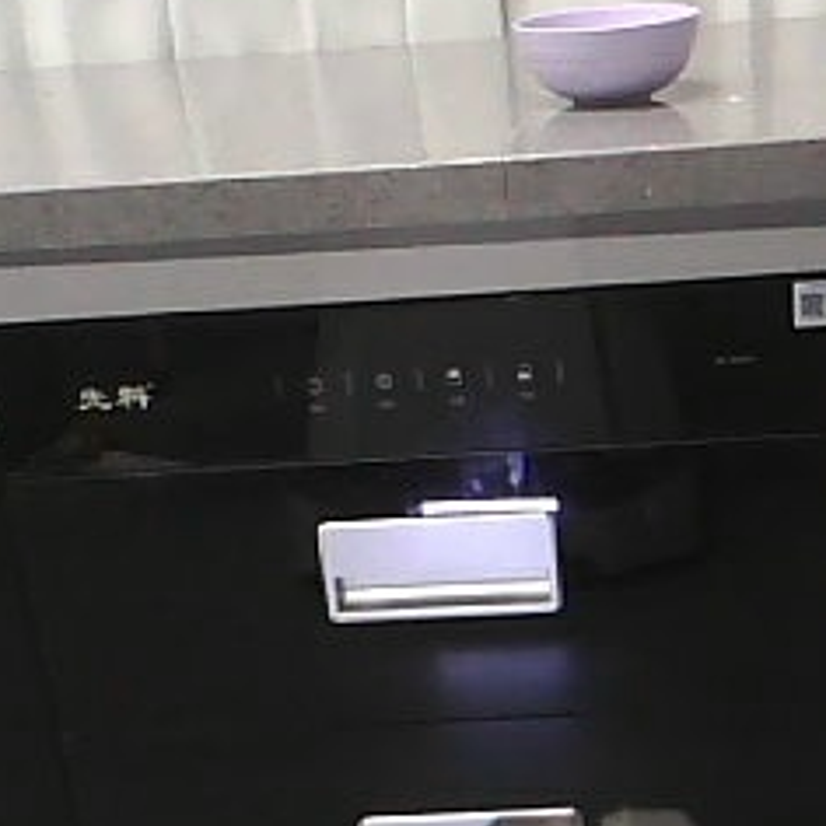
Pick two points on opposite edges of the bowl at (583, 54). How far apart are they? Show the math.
Actual size ≈ 11.2 cm
Edge pixels: (523, 54), (687, 54)
Size in pixels = 687 − 523 = 164 px
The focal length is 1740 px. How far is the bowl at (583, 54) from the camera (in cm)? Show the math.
Distance from the camera = focal length × actual size ÷ size in pixels = 1740 × 11.2 ÷ 164 = 118.8 cm
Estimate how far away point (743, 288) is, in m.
1.102
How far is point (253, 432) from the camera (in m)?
1.125
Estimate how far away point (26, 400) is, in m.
1.127
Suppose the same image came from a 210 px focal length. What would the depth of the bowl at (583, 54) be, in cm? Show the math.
Distance from the camera = focal length × actual size ÷ size in pixels = 210 × 11.2 ÷ 164 = 14.3 cm
